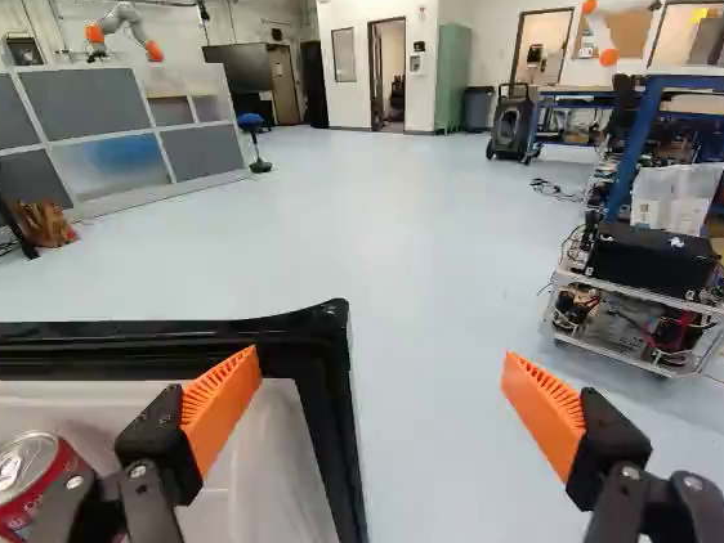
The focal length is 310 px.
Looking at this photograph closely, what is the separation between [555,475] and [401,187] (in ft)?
10.195

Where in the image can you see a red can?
[23, 484]

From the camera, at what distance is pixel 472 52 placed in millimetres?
6407

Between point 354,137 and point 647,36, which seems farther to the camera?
point 354,137

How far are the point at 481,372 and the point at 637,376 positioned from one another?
58.5 cm

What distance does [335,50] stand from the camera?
731.0cm

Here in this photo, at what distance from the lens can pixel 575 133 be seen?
3831mm

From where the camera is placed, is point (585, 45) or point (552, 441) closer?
point (552, 441)

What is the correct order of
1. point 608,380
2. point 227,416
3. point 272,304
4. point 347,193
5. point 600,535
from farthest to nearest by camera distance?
point 347,193 → point 272,304 → point 608,380 → point 227,416 → point 600,535

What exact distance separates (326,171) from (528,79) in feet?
15.780

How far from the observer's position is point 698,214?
3.149 feet

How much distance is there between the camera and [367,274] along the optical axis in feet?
6.089

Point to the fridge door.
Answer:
(330, 404)

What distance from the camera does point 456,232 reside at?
2330 mm

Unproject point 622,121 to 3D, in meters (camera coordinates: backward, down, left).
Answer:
(-2.618, -1.342, -2.327)

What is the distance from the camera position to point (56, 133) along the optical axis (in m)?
2.703

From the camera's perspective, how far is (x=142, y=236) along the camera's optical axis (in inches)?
102.86

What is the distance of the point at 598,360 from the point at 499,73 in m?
6.980

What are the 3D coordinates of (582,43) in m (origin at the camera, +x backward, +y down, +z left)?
(-5.220, -4.000, -3.859)
